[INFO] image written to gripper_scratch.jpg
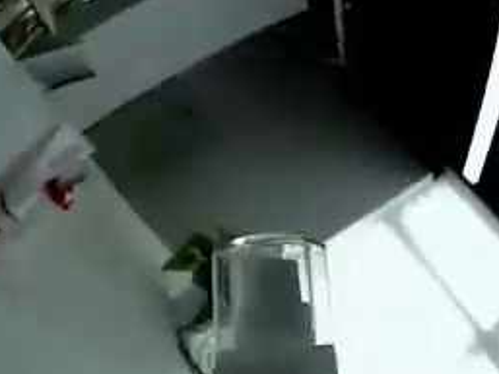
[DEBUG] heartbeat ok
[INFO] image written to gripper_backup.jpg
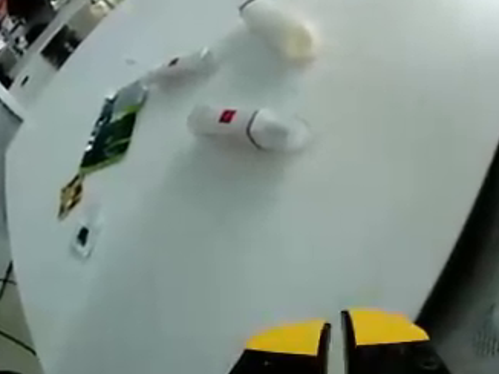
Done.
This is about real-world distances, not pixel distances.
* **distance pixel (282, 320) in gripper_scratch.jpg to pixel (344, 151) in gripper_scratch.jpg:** 3.13 meters
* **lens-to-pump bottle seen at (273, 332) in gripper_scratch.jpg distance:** 0.10 meters
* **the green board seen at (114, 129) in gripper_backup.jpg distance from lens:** 0.44 meters
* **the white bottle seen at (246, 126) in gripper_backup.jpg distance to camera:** 0.27 meters
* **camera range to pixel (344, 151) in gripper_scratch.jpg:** 3.13 meters
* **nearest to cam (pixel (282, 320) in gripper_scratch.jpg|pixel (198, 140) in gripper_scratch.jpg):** Pixel (282, 320) in gripper_scratch.jpg
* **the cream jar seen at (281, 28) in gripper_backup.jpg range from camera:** 0.31 meters
